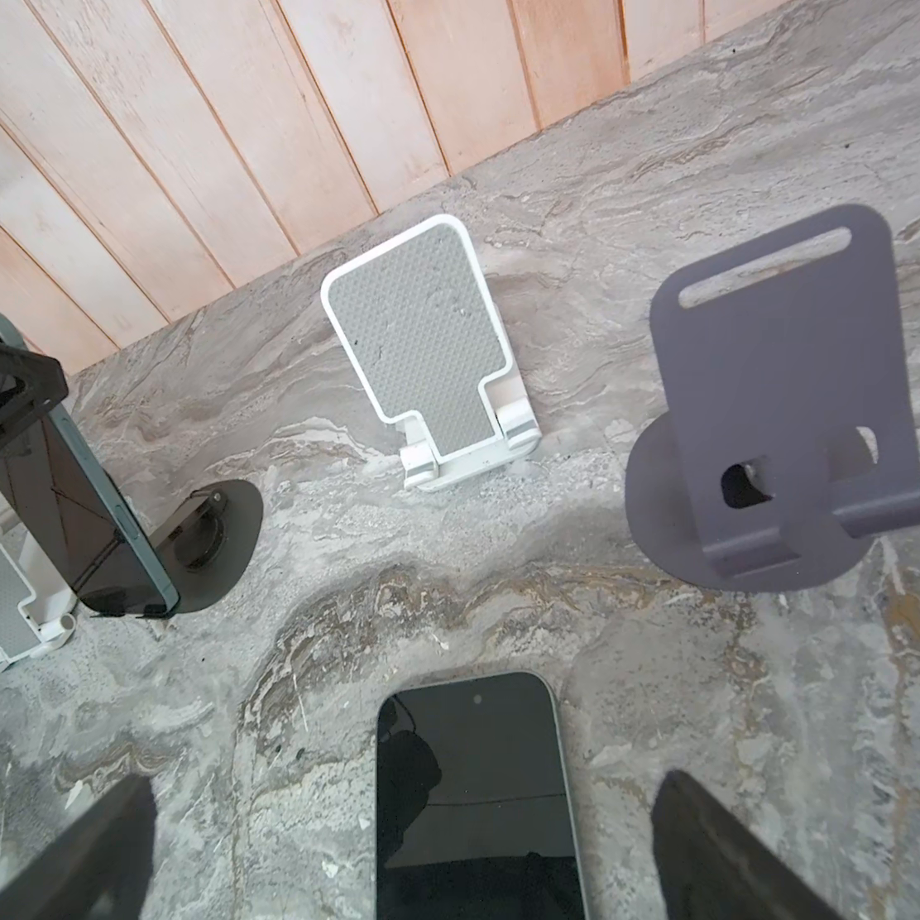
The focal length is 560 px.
Looking at this photo, what's the depth of the teal-edged phone, in centimeters? approximately 26.6 cm
Before the grasp: does the purple stand at <772, 412> fit within a 4 cm grip aperture? Answer yes or no. no
How far is the purple stand at <772, 412> located from the dark round phone stand at <222, 532>, in centimeters? approximately 27.8 cm
